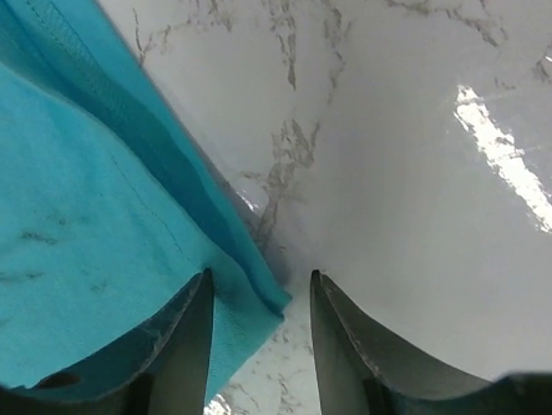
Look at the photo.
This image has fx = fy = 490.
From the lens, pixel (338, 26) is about 5.2 inches away.
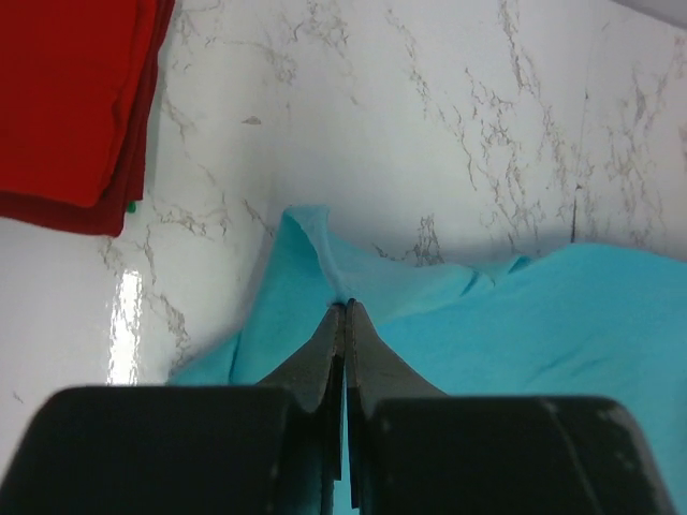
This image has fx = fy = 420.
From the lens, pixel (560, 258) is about 14.3 inches away.
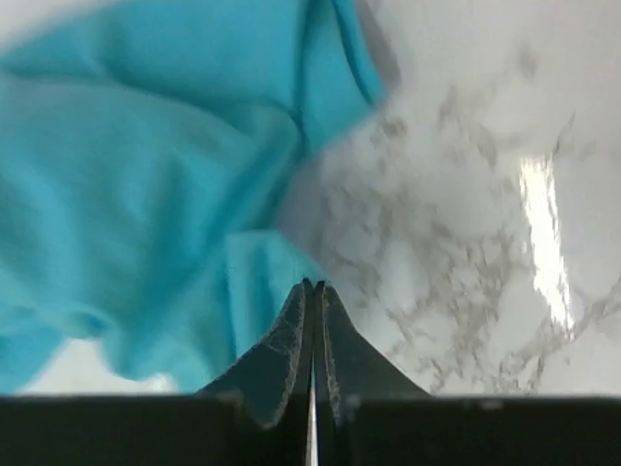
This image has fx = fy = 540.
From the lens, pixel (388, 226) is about 7.6 inches away.
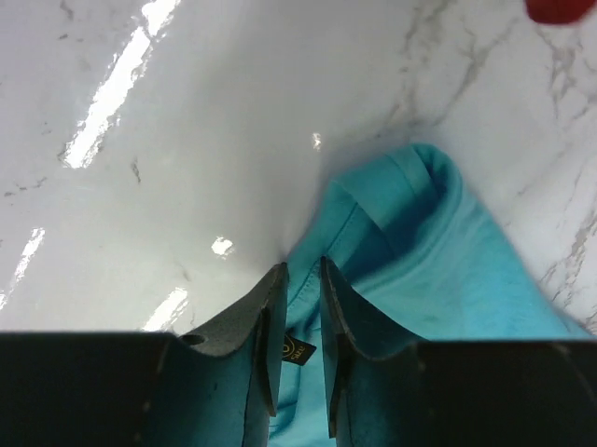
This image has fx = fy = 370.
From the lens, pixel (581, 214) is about 6.3 inches away.
